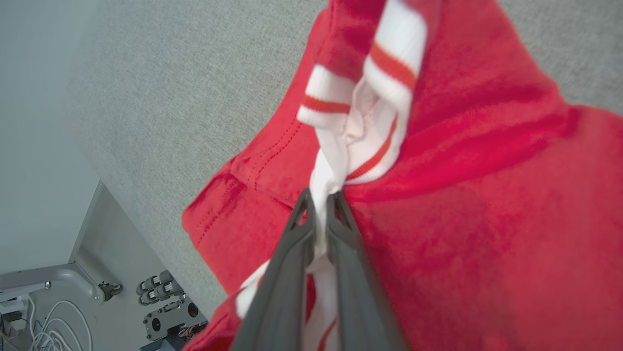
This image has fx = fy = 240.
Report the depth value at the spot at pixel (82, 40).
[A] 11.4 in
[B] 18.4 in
A
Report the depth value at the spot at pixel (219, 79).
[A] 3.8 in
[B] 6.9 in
B
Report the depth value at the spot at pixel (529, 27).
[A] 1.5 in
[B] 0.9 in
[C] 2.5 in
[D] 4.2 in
D
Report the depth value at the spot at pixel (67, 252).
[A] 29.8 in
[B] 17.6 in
A
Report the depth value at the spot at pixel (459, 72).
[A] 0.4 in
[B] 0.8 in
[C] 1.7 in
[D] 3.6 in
D
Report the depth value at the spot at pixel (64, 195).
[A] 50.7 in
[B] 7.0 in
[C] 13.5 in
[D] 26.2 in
D
